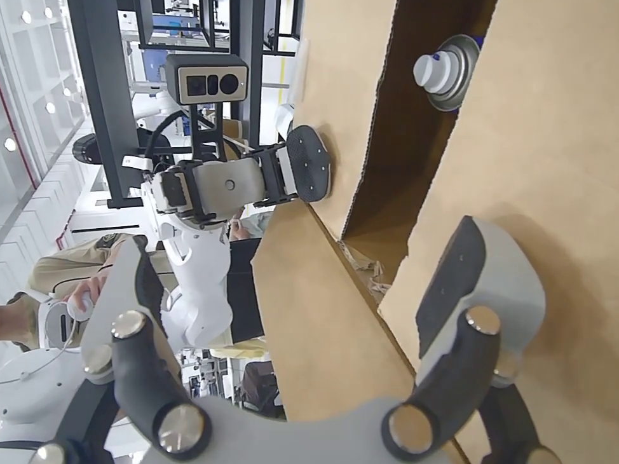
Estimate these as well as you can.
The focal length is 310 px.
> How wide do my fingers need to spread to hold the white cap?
approx. 26 millimetres
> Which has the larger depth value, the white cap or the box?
the white cap
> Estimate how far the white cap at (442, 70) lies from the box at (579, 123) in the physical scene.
approx. 99 millimetres
